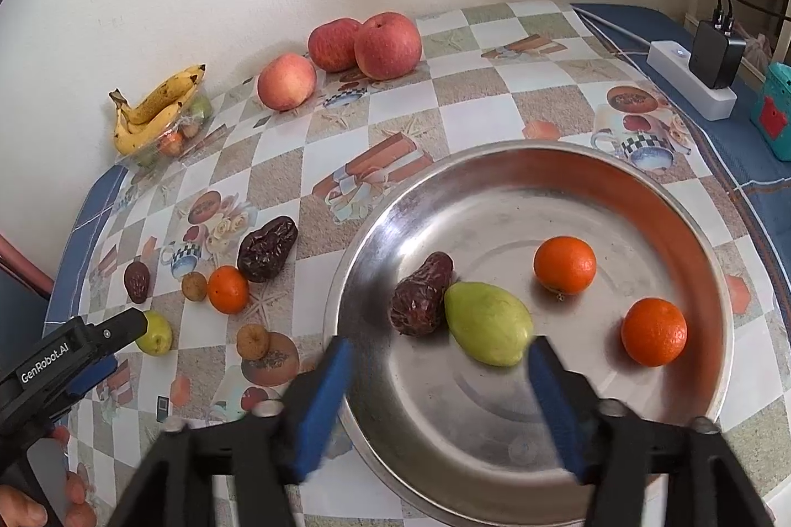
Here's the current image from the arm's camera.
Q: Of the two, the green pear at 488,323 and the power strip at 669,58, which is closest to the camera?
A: The green pear
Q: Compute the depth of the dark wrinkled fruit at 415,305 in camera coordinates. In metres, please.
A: 0.181 metres
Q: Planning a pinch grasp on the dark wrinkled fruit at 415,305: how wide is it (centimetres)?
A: 2.7 centimetres
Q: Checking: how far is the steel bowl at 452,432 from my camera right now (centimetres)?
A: 17.2 centimetres
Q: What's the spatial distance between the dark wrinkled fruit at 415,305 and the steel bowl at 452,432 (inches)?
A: 3.0 inches
